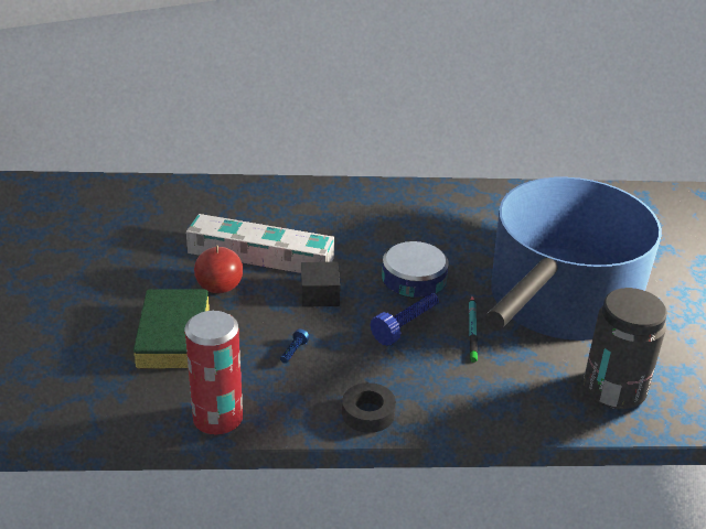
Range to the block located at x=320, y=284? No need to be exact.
~121 centimeters
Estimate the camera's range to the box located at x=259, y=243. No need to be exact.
~127 centimeters
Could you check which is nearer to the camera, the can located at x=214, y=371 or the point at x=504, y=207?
The can located at x=214, y=371
